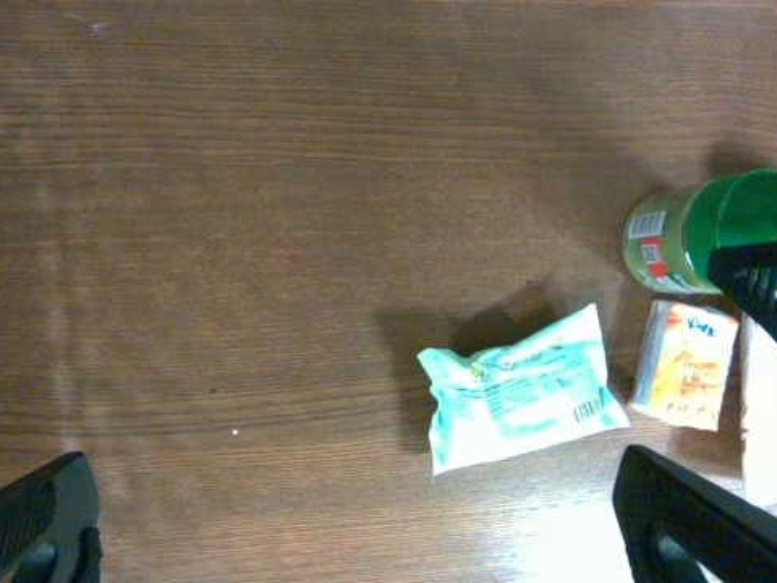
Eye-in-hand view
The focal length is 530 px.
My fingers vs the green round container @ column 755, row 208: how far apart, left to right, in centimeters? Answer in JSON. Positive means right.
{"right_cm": 21.2}
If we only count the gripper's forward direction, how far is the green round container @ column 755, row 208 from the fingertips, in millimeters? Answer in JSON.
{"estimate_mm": 199}
